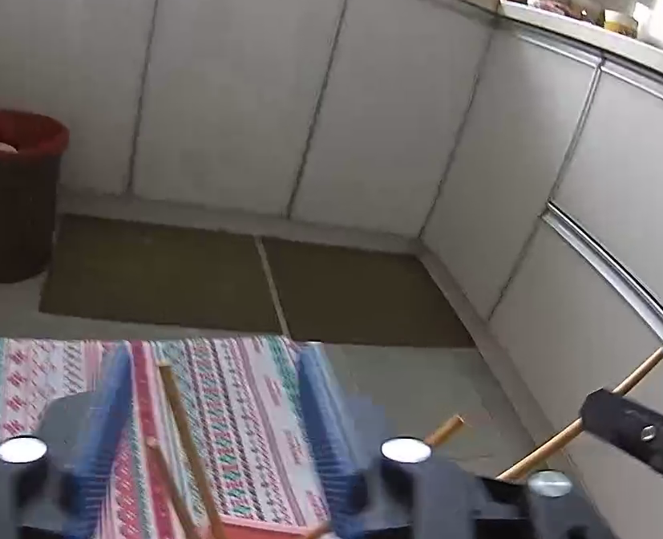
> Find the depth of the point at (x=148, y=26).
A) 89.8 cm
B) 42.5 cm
A) 89.8 cm
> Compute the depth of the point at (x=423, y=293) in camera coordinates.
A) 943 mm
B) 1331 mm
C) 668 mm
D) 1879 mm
B) 1331 mm
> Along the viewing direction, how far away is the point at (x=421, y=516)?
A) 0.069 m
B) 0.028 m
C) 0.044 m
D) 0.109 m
A) 0.069 m
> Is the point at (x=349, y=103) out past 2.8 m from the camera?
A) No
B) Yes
A) No
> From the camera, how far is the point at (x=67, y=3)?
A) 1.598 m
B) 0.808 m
B) 0.808 m
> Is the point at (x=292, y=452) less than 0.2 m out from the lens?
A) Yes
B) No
B) No
